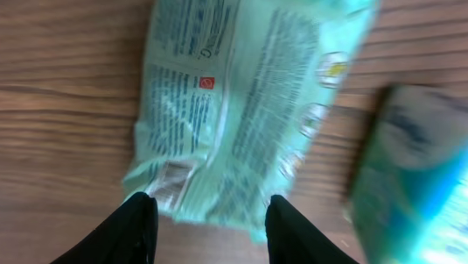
Would a straight-line move of 10 centimeters from the gripper's fingertips be too short to reach the mint-green packet located at 256,32?
1. Yes 2. No
-> 2. No
Considering only straight-line distance, is the teal tissue packet located at 418,210 more than 10 centimeters from the gripper's fingertips?
1. Yes 2. No
-> 2. No
